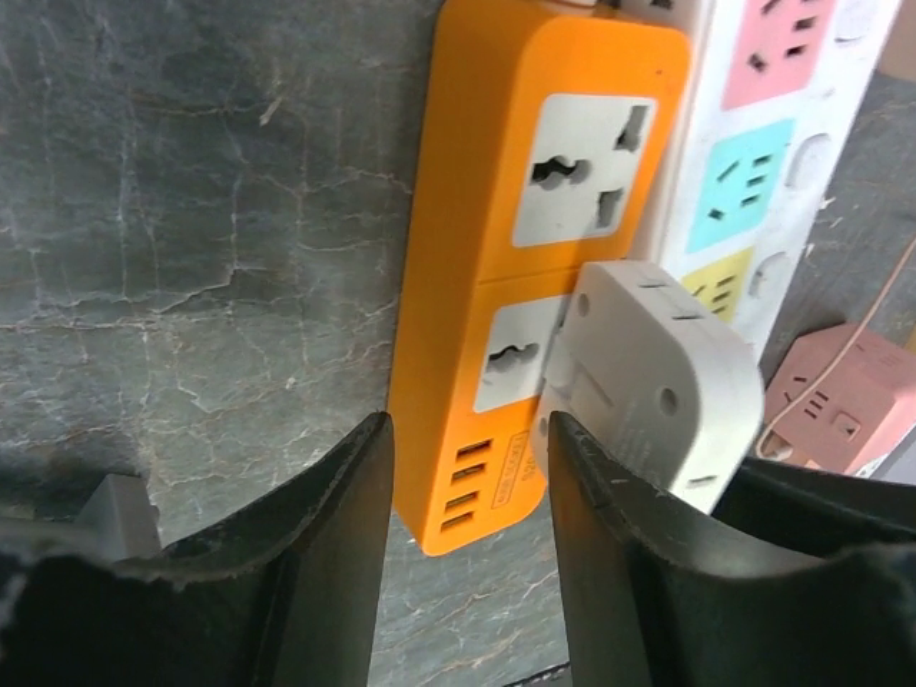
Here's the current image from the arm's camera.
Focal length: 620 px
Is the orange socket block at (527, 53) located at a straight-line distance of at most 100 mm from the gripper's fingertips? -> Yes
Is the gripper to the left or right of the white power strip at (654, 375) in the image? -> Left
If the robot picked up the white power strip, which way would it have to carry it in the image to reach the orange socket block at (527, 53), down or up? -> Up
